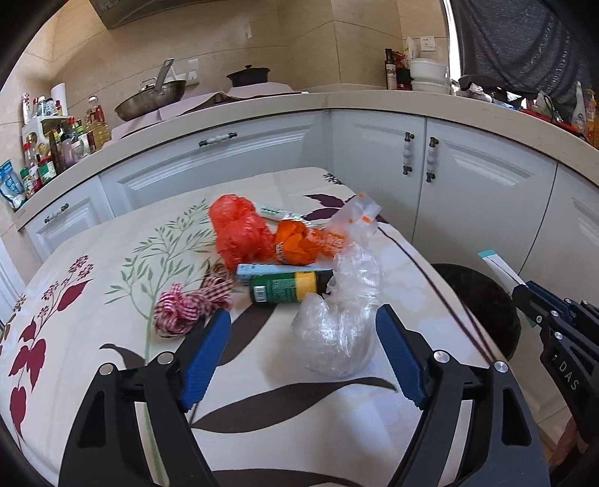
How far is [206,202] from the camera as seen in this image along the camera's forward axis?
378 millimetres

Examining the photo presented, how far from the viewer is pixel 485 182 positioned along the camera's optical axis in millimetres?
372

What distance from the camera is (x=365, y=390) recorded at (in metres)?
0.12

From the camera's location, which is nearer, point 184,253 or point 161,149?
point 184,253

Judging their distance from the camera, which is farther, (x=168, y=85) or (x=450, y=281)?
(x=168, y=85)

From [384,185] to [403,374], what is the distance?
0.68 m

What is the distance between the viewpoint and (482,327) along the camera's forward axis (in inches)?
5.17

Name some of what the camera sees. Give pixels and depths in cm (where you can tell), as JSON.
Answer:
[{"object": "red plastic bag", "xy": [240, 232], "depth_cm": 19.7}, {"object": "orange wrapper", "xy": [300, 244], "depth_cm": 18.7}, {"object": "light blue box", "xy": [270, 269], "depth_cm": 18.5}, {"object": "crumpled clear plastic bag", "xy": [337, 330]}, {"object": "bin", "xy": [483, 296], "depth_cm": 38.5}, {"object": "red checked ribbon", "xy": [187, 307], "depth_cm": 14.6}]

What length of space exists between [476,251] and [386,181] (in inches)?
13.59

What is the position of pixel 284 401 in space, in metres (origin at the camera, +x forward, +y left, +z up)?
(0.115, 0.011, -0.089)

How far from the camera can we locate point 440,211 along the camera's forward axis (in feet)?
1.71

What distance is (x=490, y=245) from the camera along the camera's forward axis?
0.41m

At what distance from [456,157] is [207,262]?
0.55 meters

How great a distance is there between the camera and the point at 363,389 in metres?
0.12

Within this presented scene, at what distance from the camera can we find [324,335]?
0.12 metres

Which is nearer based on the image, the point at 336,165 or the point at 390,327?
the point at 390,327

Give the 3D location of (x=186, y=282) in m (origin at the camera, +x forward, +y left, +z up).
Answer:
(0.209, 0.117, -0.031)

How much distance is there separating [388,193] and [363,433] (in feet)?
2.24
